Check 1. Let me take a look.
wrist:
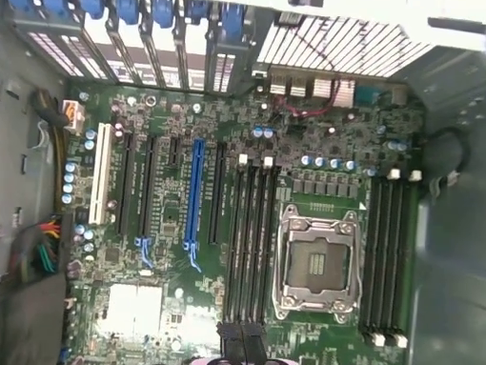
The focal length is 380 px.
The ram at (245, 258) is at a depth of thirty-three centimetres.
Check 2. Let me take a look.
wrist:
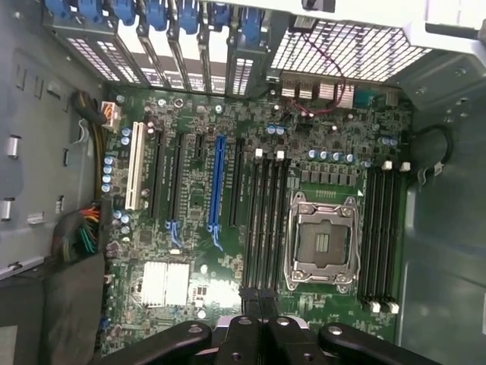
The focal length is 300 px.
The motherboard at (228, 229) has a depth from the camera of thirty-one centimetres.
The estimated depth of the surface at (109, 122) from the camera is twenty-eight centimetres.
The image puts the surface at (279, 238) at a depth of thirty-one centimetres.
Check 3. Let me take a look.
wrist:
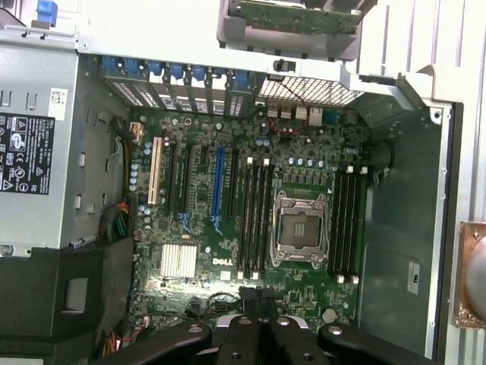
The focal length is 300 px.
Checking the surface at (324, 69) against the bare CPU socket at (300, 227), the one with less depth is the surface at (324, 69).
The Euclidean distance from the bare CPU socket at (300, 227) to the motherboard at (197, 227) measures fourteen centimetres.
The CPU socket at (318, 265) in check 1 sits thirty-four centimetres from the camera.
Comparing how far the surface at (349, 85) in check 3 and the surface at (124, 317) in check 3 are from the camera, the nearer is the surface at (349, 85) in check 3.
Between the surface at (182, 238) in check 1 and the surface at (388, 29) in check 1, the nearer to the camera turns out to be the surface at (388, 29) in check 1.
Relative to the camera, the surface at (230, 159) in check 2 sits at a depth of thirty-one centimetres.
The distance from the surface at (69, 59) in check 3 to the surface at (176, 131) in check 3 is sixteen centimetres.
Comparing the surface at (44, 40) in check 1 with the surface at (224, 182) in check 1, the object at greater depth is the surface at (224, 182) in check 1.
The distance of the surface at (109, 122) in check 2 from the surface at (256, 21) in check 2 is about seventeen centimetres.
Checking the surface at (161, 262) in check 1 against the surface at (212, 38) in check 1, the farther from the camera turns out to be the surface at (161, 262) in check 1.
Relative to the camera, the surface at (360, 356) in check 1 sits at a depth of thirty-four centimetres.
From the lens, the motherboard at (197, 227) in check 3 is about forty centimetres away.
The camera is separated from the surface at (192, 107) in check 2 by thirty-one centimetres.
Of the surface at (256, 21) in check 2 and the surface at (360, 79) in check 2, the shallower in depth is the surface at (256, 21) in check 2.
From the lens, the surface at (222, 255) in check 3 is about forty centimetres away.
